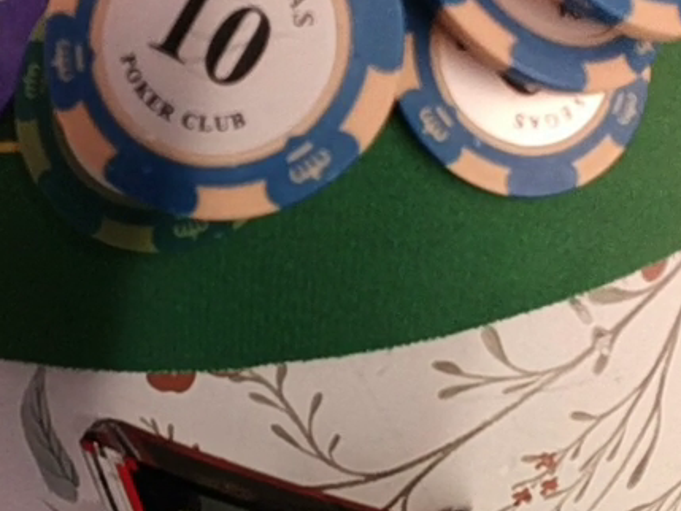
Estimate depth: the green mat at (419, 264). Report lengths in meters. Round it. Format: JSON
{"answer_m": 0.08}
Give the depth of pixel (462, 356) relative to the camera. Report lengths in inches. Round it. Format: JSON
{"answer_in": 3}
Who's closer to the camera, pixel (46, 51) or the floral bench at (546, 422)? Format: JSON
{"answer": "pixel (46, 51)"}
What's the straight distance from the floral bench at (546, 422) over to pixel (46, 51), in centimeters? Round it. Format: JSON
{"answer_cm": 9}
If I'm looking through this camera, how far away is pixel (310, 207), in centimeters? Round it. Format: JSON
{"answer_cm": 7}
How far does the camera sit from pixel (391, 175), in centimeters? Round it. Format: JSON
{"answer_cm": 7}
